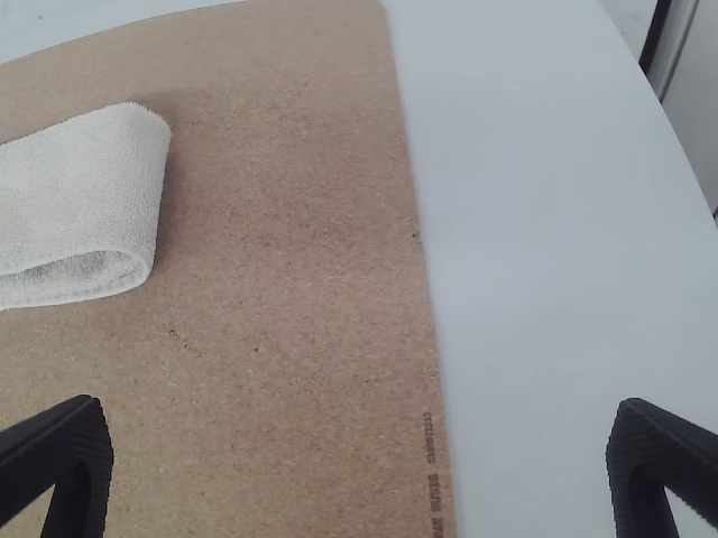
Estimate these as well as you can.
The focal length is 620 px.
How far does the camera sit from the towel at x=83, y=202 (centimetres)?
29.2 centimetres
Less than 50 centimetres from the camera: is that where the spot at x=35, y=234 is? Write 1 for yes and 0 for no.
1
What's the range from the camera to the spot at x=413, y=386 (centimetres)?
27.9 centimetres
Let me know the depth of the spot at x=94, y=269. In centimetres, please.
31.3 centimetres
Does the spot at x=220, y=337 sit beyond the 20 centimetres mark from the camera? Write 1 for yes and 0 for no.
1
